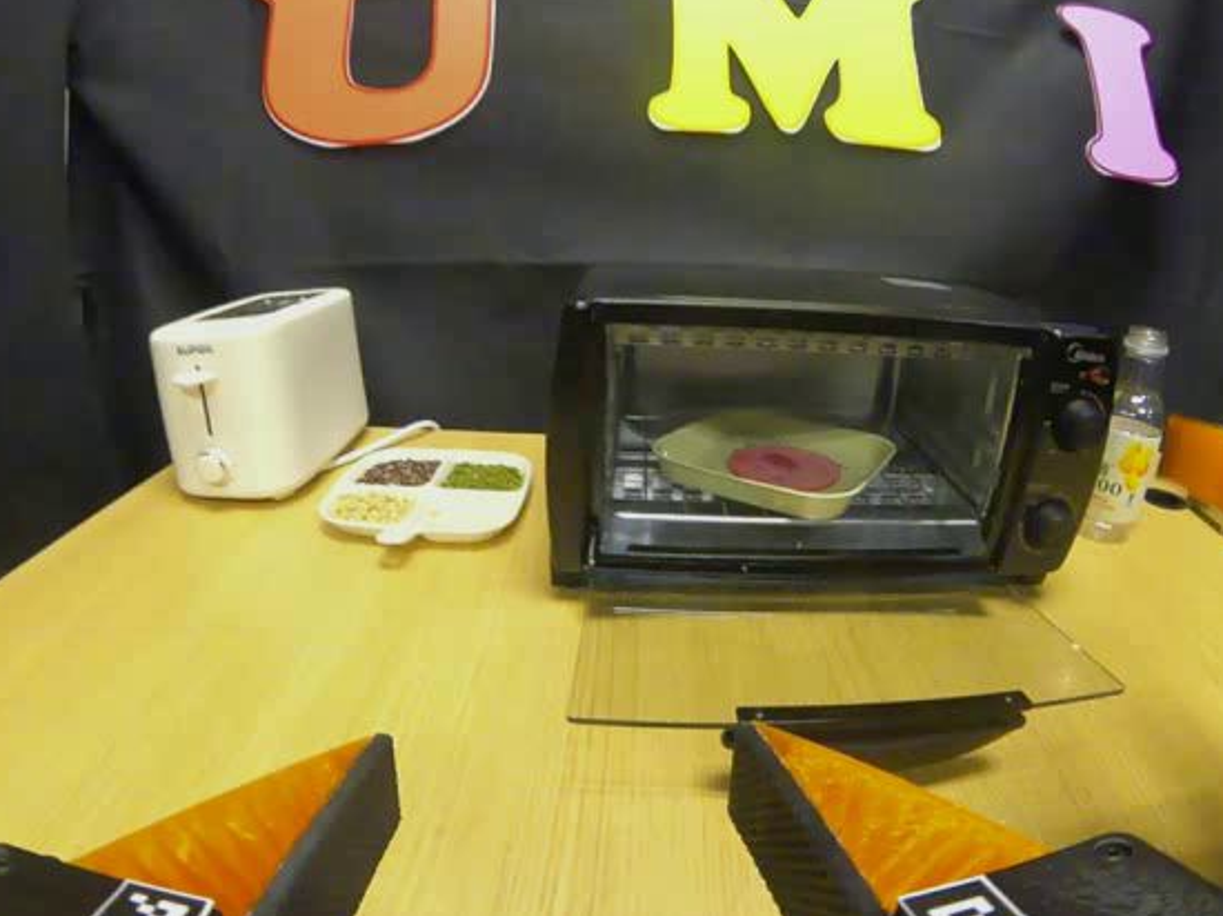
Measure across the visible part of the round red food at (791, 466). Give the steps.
Physical size: about 7.4 cm
Edges: (731, 454), (838, 477)
Size in pixels = sqrt((838 - 731)^2 + (477 - 454)^2) = 109 px
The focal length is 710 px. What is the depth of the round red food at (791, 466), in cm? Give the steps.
Distance from the camera = focal length * physical size / size in pixels = 710 * 7.4 / 109 = 48.2 cm
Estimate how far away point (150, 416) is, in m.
0.760
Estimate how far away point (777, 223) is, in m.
0.695
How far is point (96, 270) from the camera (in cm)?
67.4
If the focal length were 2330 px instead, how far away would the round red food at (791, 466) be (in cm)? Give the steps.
Distance from the camera = focal length * physical size / size in pixels = 2330 * 7.4 / 109 = 158.2 cm
